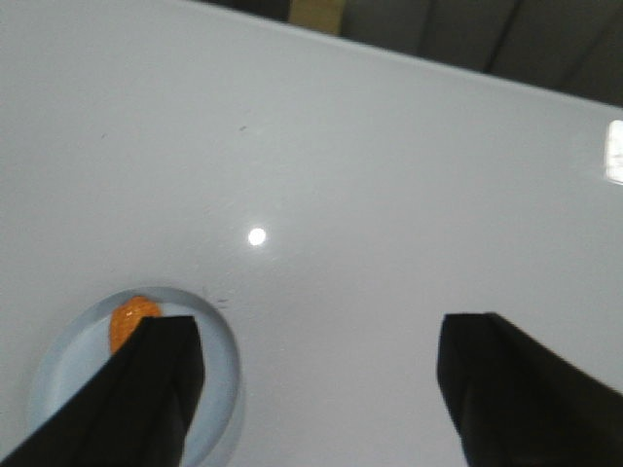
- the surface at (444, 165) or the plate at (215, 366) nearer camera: the plate at (215, 366)
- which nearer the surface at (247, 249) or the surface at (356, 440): the surface at (356, 440)
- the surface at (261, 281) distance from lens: 490 mm
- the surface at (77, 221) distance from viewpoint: 515 mm
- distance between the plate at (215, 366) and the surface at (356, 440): 143 mm
